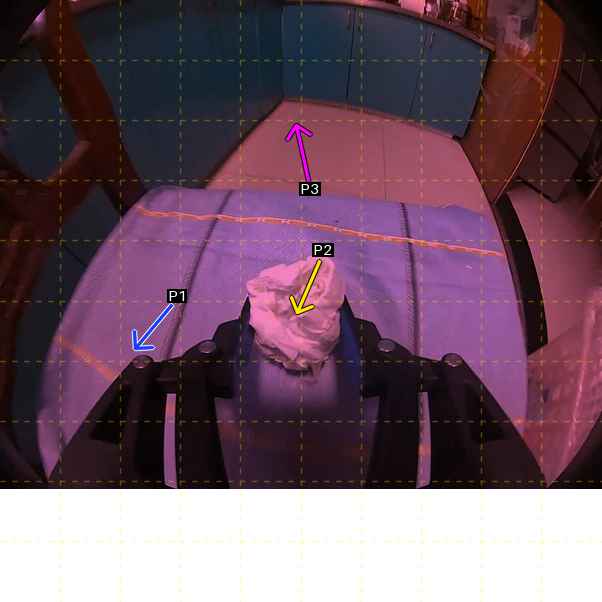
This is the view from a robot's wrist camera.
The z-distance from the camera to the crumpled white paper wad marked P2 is 0.103m.
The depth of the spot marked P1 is 0.126m.
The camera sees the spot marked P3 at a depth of 1.175m.
